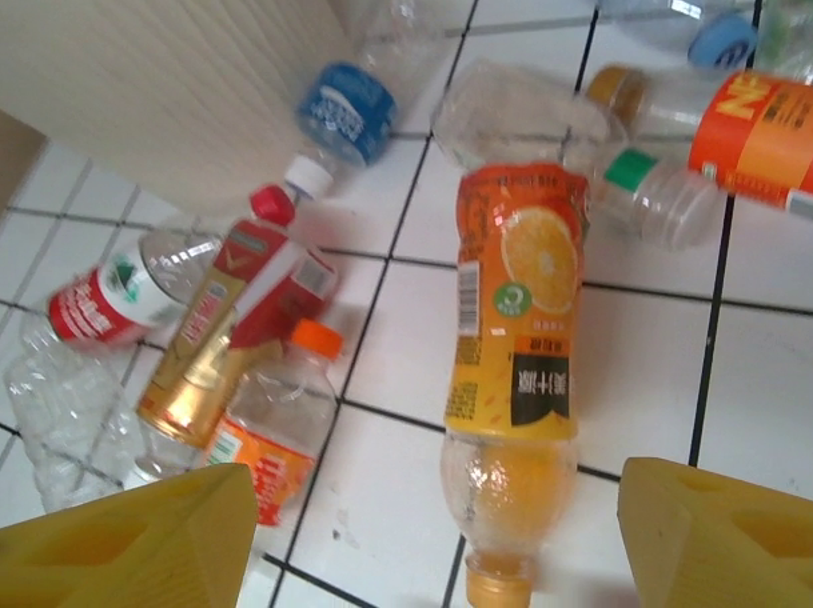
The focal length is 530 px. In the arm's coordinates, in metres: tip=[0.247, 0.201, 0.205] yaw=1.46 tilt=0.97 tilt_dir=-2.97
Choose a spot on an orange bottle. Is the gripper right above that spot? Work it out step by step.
Orange bottle: at (515, 355)
Spot straight below the gripper: (586, 526)
Gap right in the picture ≈ -0.011 m
Gap up in the picture ≈ 0.066 m
Picture right, in the arm's axes = (cos(yaw), sin(yaw)) = (cos(1.46), sin(1.46)) = (0.111, 0.994)
Picture up, in the arm's axes = (-sin(yaw), cos(yaw)) = (-0.994, 0.111)
Move = gap right × picture right + gap up × picture up = -0.011 × (0.111, 0.994) + 0.066 × (-0.994, 0.111) = (-0.067, -0.004) m
Goal = tip + move = (0.247, 0.201) + (-0.067, -0.004) = (0.180, 0.197) m
Distance to move = √((-0.067)² + (-0.004)²) = 0.067 m
Lined up (within 0.02 m)? 0.067 ≥ 0.02, so no
